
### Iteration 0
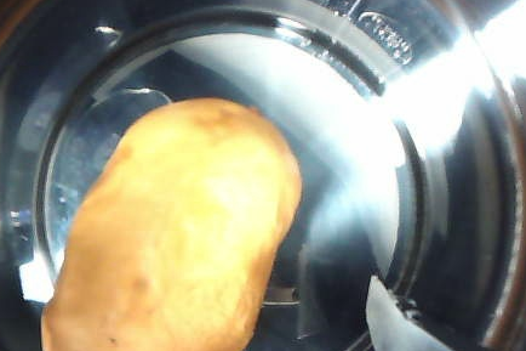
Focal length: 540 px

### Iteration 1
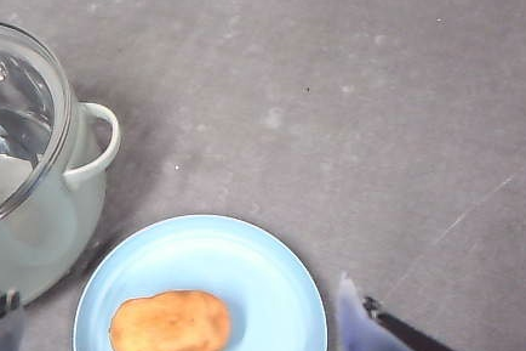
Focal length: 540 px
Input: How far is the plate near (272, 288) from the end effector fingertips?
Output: 34.1 centimeters
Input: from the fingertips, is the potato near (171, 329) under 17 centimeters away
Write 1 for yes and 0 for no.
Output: 0
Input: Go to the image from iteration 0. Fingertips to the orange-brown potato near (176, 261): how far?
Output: 1.5 centimeters
